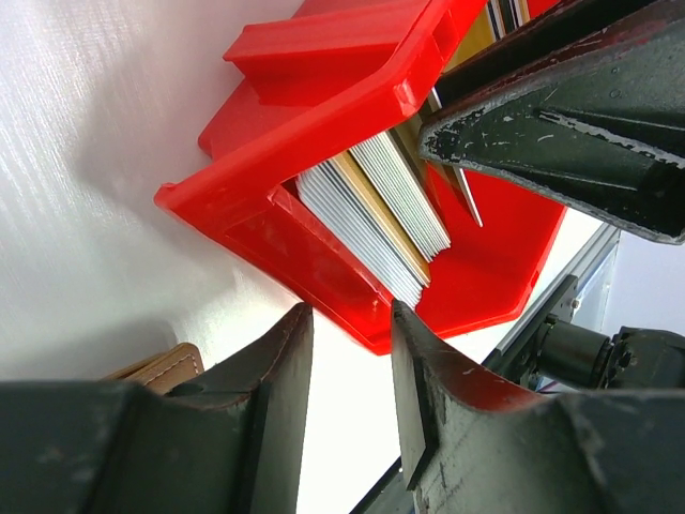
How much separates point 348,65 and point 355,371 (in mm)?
172

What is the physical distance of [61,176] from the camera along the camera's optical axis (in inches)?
4.29

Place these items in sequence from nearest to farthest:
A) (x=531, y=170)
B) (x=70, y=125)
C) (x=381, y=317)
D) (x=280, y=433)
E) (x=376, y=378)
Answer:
(x=280, y=433) < (x=70, y=125) < (x=531, y=170) < (x=381, y=317) < (x=376, y=378)

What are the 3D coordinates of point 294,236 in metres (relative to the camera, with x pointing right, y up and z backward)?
(-0.015, 0.006, -0.118)

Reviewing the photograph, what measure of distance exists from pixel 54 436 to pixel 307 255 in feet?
0.314

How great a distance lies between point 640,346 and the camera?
369 mm

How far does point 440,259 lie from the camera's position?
0.611 feet

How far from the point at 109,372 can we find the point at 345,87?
0.369 ft

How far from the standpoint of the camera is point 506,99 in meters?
0.112

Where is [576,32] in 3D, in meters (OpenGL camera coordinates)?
(0.064, 0.063, -0.116)

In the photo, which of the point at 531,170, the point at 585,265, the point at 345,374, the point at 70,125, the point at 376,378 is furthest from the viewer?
the point at 585,265

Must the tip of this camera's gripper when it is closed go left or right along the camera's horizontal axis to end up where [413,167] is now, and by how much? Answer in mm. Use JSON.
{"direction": "right", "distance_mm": 23}

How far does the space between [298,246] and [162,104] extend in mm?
58

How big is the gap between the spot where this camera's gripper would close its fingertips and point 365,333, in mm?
18

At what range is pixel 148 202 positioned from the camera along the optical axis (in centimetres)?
12.7

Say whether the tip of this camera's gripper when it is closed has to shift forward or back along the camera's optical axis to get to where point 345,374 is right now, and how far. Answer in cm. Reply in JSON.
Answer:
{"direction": "forward", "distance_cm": 7.5}

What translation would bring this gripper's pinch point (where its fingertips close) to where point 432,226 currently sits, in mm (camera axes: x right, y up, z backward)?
(35, 32, -26)

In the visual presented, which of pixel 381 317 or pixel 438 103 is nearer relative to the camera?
pixel 438 103

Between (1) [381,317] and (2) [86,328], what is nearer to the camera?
(2) [86,328]

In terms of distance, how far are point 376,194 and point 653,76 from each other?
0.262 feet

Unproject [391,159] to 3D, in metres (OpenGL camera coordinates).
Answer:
(0.015, 0.033, -0.142)

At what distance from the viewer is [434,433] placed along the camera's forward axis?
0.211 feet

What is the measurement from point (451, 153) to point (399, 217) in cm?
3.6

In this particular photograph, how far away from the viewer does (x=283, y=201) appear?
0.355ft

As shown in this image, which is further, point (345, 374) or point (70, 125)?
point (345, 374)

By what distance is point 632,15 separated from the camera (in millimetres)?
97

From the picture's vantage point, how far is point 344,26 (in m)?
0.101
